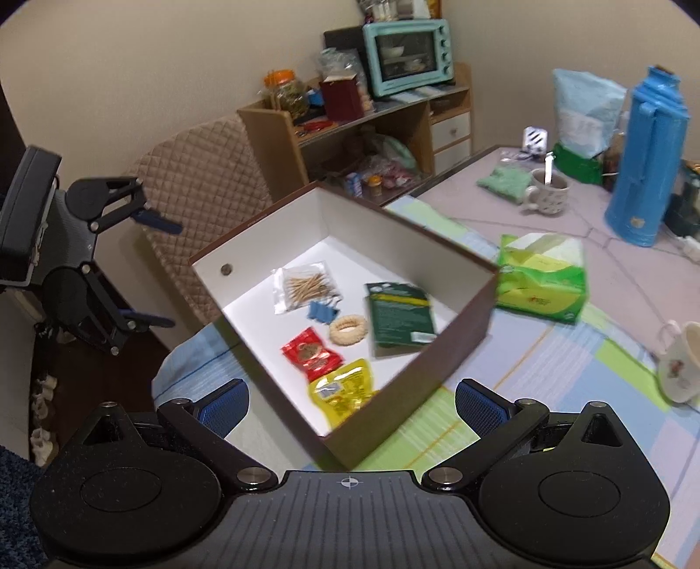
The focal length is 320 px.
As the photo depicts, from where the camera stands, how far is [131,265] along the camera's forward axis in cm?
108.0

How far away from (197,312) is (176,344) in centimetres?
50.1

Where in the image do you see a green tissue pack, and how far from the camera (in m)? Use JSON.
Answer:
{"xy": [543, 280], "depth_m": 0.369}

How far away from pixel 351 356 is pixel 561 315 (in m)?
0.297

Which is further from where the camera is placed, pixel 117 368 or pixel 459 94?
pixel 117 368

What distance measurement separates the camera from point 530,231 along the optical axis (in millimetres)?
532

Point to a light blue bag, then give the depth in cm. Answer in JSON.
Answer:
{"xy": [586, 114], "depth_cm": 50.4}

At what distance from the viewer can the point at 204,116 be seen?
970 mm

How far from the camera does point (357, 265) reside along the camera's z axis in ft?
1.763

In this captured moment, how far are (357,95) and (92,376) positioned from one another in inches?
79.46

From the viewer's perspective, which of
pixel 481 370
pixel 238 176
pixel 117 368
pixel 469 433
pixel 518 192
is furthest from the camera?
pixel 117 368

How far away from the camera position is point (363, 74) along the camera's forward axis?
3.094 feet

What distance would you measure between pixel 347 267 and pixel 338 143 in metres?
1.076

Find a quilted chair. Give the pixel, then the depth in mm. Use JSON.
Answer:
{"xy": [197, 184], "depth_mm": 888}

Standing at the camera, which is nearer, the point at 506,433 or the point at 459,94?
the point at 506,433

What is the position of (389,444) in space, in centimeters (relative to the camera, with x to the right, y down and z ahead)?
(4.5, 15.8, 33.6)

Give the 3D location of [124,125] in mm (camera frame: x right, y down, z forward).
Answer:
(-771, -606, 800)

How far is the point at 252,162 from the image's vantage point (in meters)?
0.967

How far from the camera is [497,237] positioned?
0.532 m

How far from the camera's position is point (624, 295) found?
0.394 metres

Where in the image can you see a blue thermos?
(648,158)

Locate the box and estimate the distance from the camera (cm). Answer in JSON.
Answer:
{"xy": [420, 385], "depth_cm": 31.6}

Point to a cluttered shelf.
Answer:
(350, 127)
